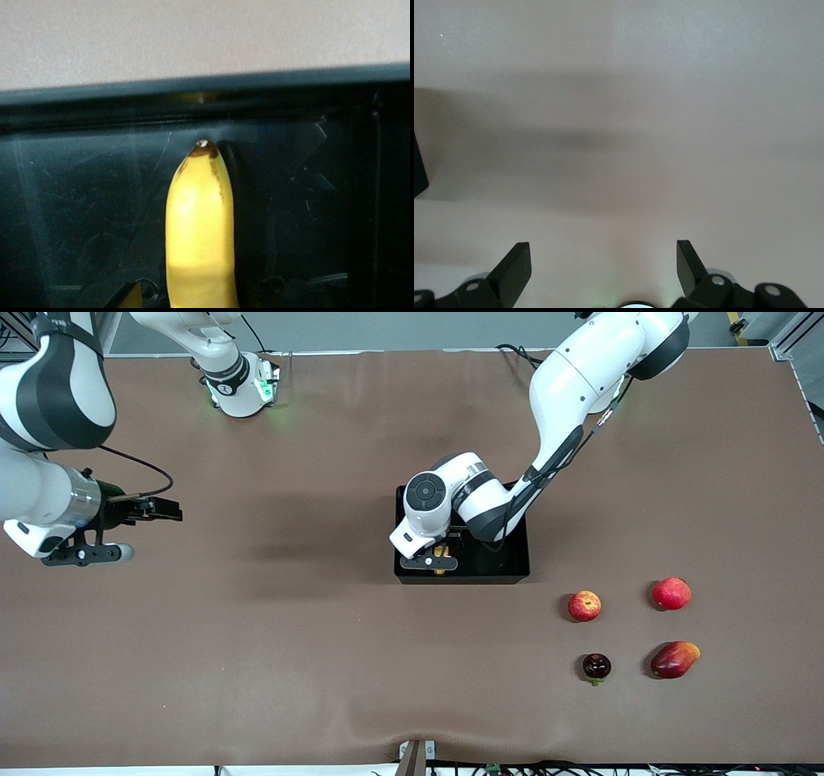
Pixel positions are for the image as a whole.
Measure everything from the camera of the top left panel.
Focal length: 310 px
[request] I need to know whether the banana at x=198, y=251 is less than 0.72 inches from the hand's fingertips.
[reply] No
